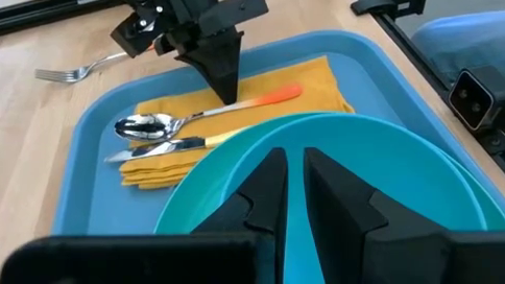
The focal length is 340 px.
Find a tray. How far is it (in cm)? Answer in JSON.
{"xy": [102, 207], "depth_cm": 31.6}
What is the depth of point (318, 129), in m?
0.236
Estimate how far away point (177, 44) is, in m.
0.341
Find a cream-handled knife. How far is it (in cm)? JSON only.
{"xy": [195, 142], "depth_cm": 34.0}
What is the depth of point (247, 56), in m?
0.410
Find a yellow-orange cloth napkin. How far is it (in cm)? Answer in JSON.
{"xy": [153, 172], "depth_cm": 32.5}
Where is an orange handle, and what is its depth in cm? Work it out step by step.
Location: (290, 91)
Opposite edges: (254, 103), (302, 87)
Apparent size = √((302 − 254)² + (103 − 87)²) = 51 px
True size ≈ 5.5 cm
Distance from the camera = focal length × true size / apparent size = 340 × 5.5 / 51 = 36.7 cm
